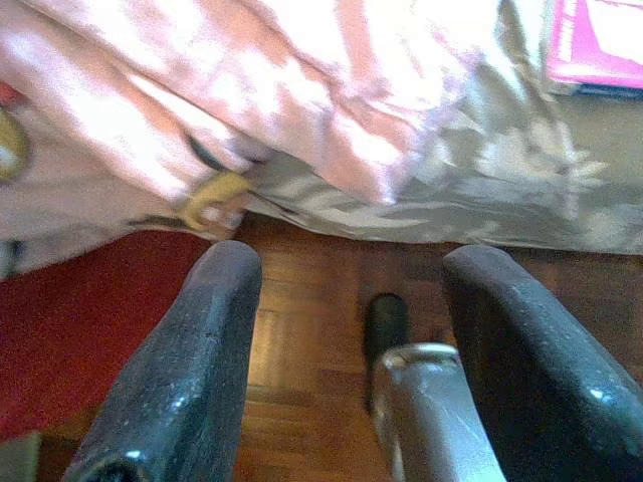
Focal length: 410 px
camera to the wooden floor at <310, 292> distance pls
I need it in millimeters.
665 mm.
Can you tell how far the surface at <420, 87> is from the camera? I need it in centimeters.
24.0 cm.
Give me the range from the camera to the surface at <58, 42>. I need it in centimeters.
20.9 cm.
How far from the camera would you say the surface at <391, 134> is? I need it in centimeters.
24.9 cm.
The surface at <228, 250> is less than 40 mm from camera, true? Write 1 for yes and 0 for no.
0
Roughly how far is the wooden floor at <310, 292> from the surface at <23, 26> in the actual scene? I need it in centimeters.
51.8 cm.
